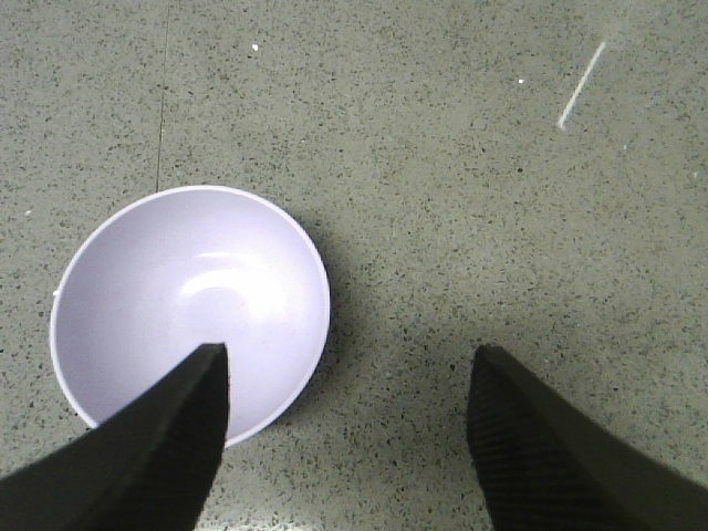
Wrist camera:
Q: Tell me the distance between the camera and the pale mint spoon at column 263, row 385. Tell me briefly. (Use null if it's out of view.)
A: null
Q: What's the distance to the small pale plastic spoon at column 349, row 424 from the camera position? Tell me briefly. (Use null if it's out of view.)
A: null
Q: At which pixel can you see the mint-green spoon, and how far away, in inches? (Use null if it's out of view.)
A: null
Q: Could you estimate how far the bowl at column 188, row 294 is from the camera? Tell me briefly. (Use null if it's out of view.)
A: 12.4 inches or so.
